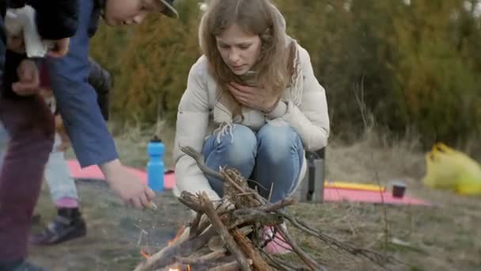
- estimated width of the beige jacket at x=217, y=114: 1.9 ft
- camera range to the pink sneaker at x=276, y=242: 10.5 ft
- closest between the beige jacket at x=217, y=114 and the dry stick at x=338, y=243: the dry stick
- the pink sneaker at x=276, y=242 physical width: 0.3 ft
